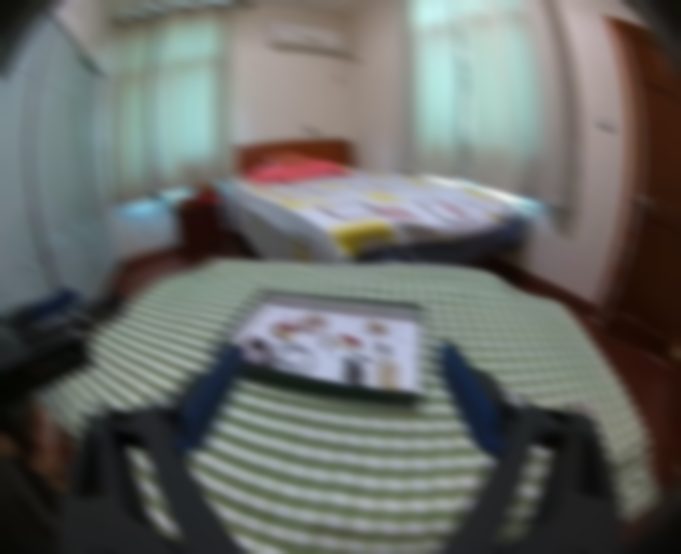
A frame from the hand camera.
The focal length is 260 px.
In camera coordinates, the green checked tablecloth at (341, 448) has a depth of 27 cm.
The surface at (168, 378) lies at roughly 36 cm from the camera.
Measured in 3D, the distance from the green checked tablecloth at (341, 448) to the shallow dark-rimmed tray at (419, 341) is 23 cm.
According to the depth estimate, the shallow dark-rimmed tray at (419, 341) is 43 cm from the camera.
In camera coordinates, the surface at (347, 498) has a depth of 21 cm.
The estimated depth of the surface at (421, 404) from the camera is 33 cm.
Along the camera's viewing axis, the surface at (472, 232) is 116 cm out.
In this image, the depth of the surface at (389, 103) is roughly 221 cm.
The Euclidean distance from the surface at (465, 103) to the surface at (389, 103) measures 93 cm.
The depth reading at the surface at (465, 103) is 152 cm.
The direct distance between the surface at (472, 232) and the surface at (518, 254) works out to 76 cm.
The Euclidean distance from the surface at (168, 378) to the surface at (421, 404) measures 42 cm.
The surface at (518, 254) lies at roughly 157 cm from the camera.
